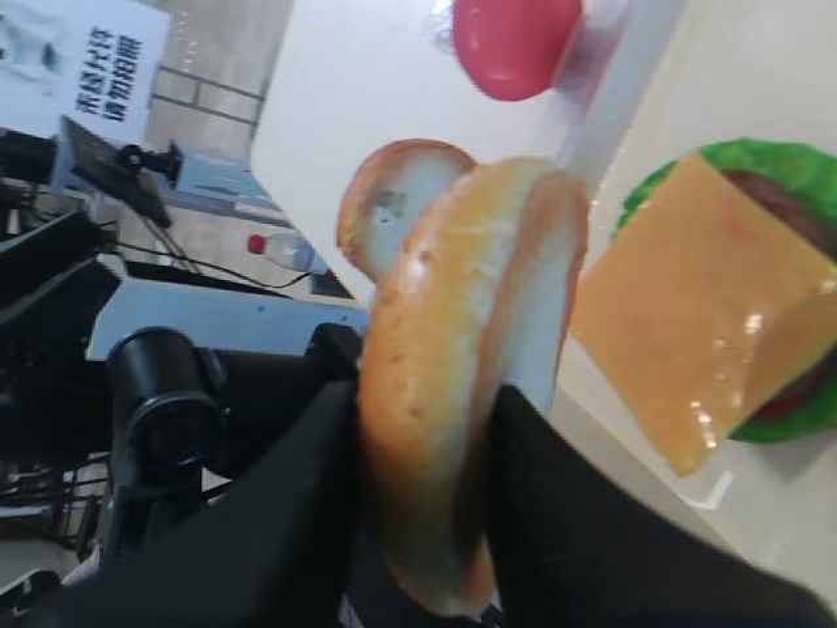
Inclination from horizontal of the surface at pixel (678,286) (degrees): 5
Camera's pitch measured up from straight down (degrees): 53
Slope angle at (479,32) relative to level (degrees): 53
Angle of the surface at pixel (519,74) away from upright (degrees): 16
